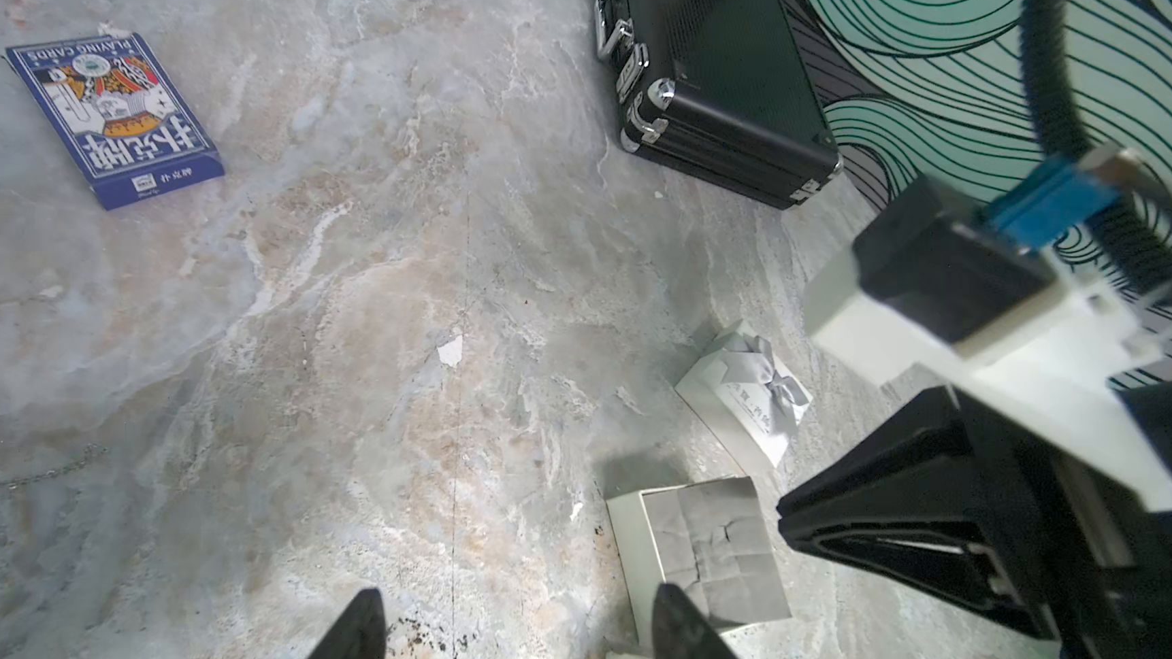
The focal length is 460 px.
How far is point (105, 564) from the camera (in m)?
0.18
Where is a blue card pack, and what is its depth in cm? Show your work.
Location: (139, 143)
Endpoints: (70, 39), (169, 191)
Span in the image = √((169 - 70)² + (191 - 39)²) = 181 px
Physical span ≈ 9.4 cm
Distance from the camera = focal length · physical span / span in the image = 460 · 9.4 / 181 = 23.9 cm
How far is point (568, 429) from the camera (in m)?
0.28
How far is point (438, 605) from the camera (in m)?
0.22
